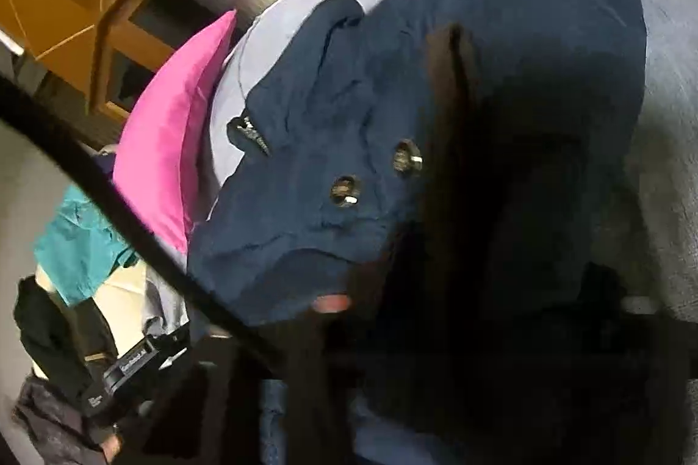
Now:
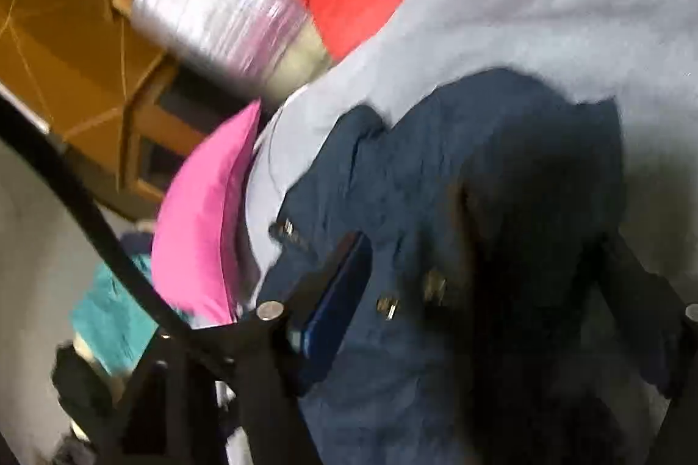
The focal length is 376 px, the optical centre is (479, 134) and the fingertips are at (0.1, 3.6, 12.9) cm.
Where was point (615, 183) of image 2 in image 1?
[636, 48]
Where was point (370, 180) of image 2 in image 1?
[341, 65]
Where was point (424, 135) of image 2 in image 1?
[408, 8]
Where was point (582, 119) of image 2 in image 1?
out of view
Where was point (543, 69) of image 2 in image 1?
out of view
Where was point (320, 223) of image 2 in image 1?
[281, 118]
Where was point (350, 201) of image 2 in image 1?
[316, 91]
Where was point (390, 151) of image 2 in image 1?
[367, 32]
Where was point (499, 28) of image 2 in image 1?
out of view
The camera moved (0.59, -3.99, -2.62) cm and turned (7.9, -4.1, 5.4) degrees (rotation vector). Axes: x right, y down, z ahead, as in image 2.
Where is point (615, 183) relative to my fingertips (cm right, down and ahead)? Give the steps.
Same point in image 1: (636, 48)
Lens distortion: too large to triangulate
Depth ~ 14.2 cm
Right of the camera ~ 5.4 cm
Down from the camera ~ 2.0 cm
From the fingertips = (right, down, depth) - fingertips = (5.4, 2.0, 14.2) - (0.1, 3.6, 12.9) = (5.3, -1.6, 1.3) cm
Between the fingers? no
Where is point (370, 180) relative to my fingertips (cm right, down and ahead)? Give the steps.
Same point in image 1: (341, 65)
Lens distortion: too large to triangulate
Depth ~ 27.1 cm
Right of the camera ~ -8.2 cm
Down from the camera ~ 3.4 cm
From the fingertips = (right, down, depth) - fingertips = (-8.2, 3.4, 27.1) - (0.1, 3.6, 12.9) = (-8.3, -0.2, 14.2) cm
Between the fingers? no
